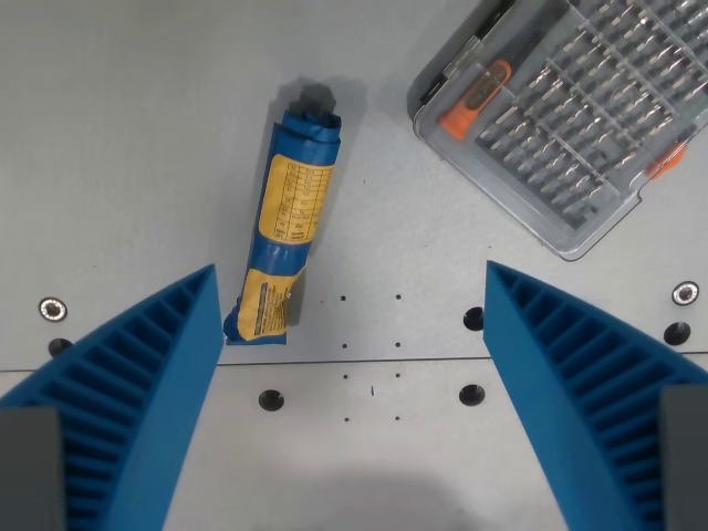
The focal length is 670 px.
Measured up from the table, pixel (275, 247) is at 33 millimeters.
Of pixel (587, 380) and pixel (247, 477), pixel (247, 477) is lower.
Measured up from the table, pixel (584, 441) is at 304 millimeters.
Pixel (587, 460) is 305 millimeters above the table.
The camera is 384 millimeters above the table.
